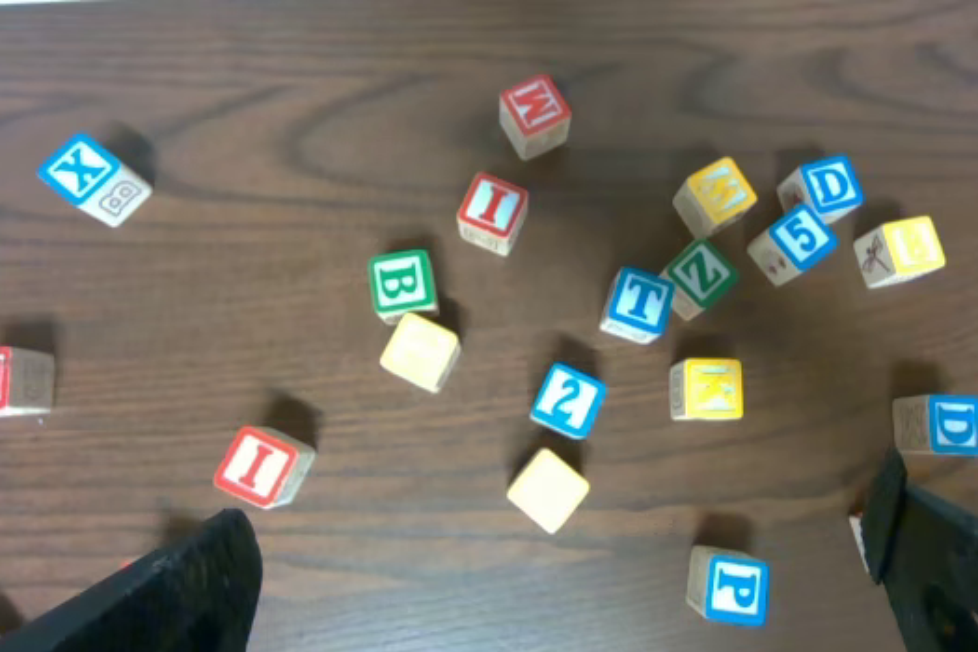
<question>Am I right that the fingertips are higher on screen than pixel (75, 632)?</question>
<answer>yes</answer>
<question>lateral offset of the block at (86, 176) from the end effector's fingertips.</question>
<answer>left: 0.238 m</answer>
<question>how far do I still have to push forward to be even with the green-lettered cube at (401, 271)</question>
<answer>0.222 m</answer>
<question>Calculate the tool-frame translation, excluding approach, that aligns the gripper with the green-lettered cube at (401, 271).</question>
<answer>left: 0.078 m; down: 0.029 m</answer>
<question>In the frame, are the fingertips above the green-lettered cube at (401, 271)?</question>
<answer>no</answer>
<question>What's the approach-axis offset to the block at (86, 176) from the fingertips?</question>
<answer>0.237 m</answer>
